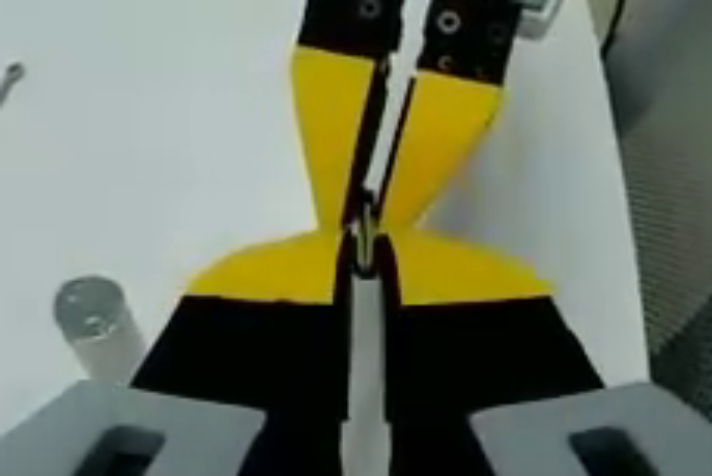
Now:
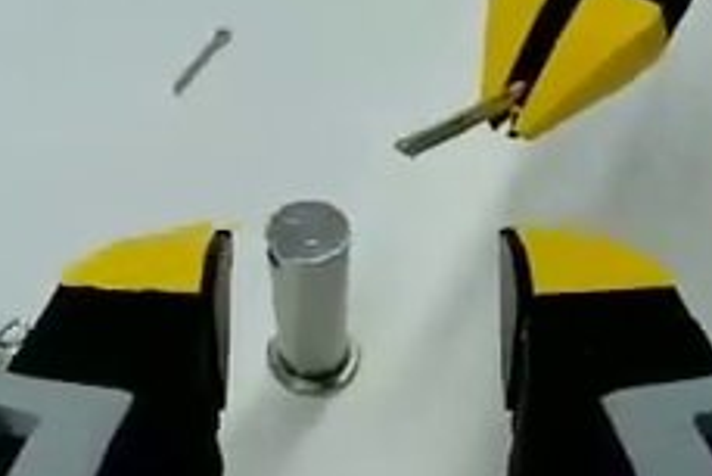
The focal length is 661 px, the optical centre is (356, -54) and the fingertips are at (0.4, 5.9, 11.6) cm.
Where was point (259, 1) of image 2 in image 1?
[56, 20]
